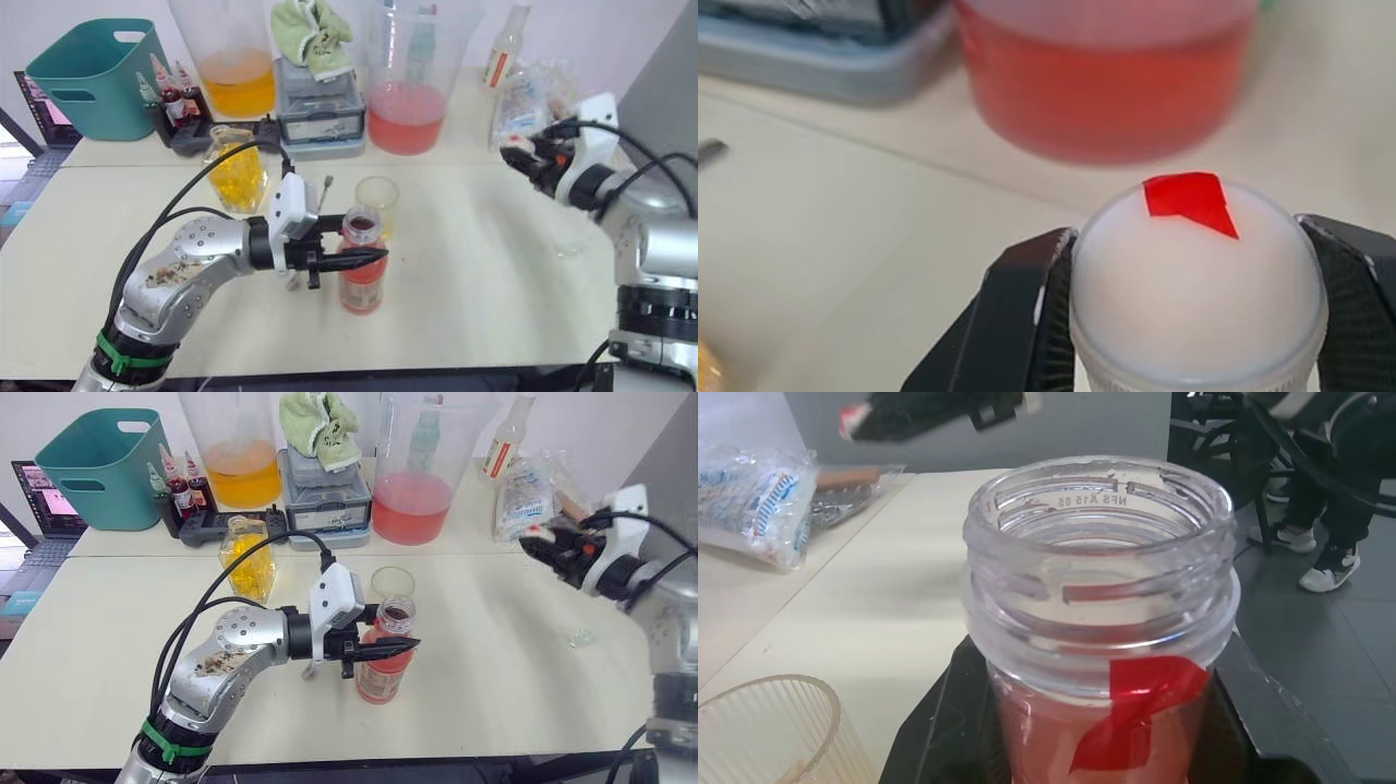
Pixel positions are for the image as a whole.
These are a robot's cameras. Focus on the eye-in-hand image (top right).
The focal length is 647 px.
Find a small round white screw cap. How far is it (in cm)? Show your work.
Position in the image: (1194, 310)
Endpoints: (1071, 316), (1328, 316)
Size in pixels = 1328 - 1071 = 257 px
Physical size: about 3.4 cm
Distance = focal length * physical size / size in pixels = 647 * 3.4 / 257 = 8.6 cm
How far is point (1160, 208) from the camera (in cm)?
9.0
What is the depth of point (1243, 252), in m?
0.09
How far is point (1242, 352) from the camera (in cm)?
7.8
